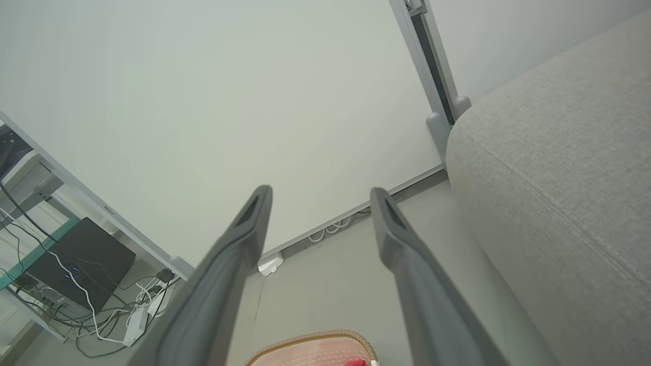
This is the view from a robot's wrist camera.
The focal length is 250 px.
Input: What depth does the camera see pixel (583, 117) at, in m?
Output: 0.241
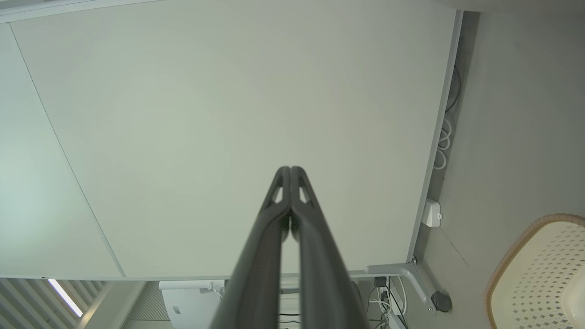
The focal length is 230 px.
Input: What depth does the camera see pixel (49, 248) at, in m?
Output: 0.871
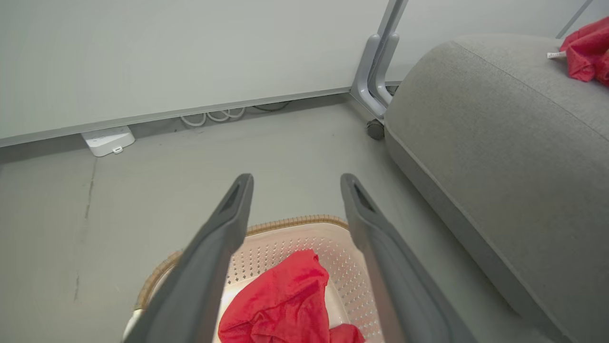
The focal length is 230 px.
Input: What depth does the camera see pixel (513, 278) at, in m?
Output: 0.363
